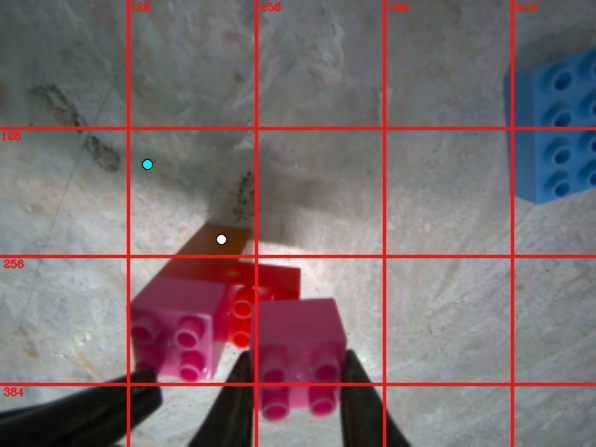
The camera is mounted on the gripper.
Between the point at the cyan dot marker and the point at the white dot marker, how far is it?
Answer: roughly 2.4 inches
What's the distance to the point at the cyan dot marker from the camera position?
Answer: roughly 5.8 inches
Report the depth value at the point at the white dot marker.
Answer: roughly 5.7 inches
